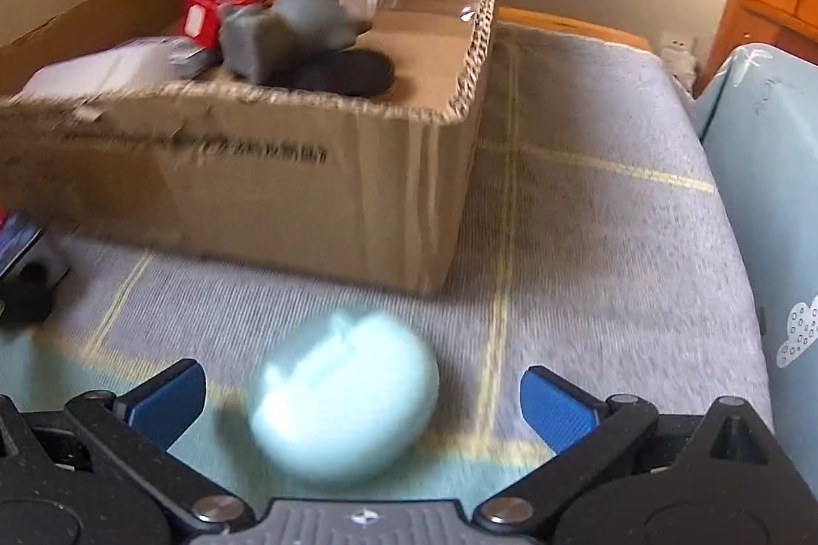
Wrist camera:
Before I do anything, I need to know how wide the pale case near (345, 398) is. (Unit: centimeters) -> 5.8 cm wide.
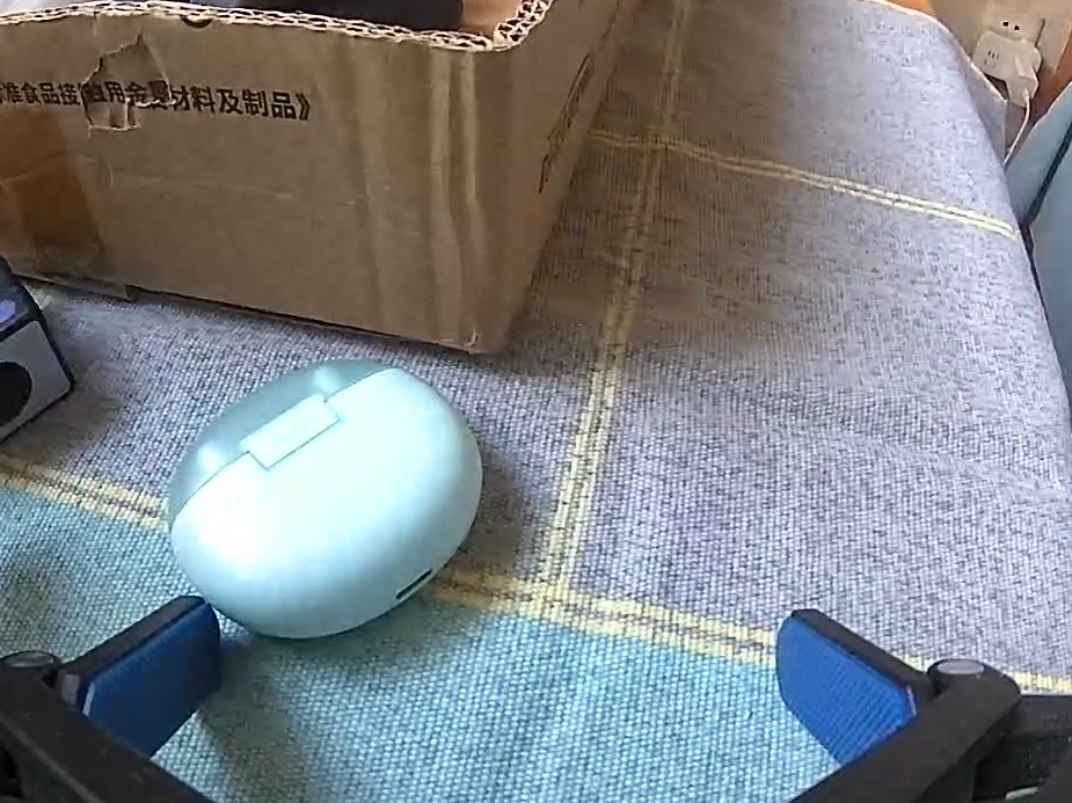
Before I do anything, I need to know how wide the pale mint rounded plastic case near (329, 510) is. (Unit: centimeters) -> 5.7 cm wide.
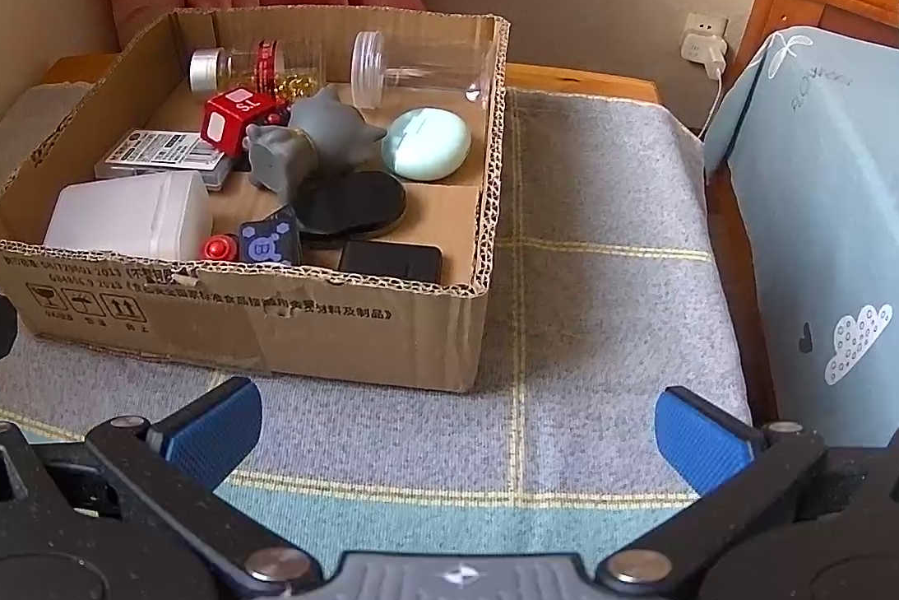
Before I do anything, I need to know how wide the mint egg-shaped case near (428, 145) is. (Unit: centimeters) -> 5.0 cm wide.
